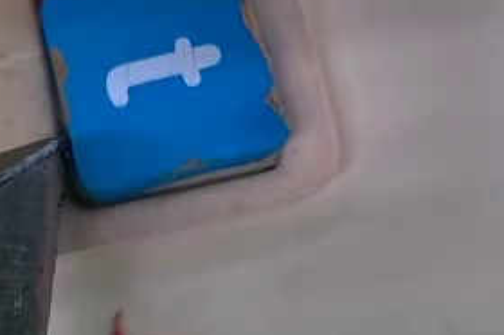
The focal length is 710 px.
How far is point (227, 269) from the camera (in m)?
0.105
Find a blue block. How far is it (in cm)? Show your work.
Location: (164, 81)
Opposite edges: (63, 103), (264, 55)
Size in the image = sqrt((264 - 63)^2 + (103 - 55)^2) = 207 px
Real size ≈ 3.0 cm
Distance = focal length * real size / size in the image = 710 * 3.0 / 207 = 10.3 cm
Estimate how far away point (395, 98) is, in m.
0.113
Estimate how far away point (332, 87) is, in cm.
11.2
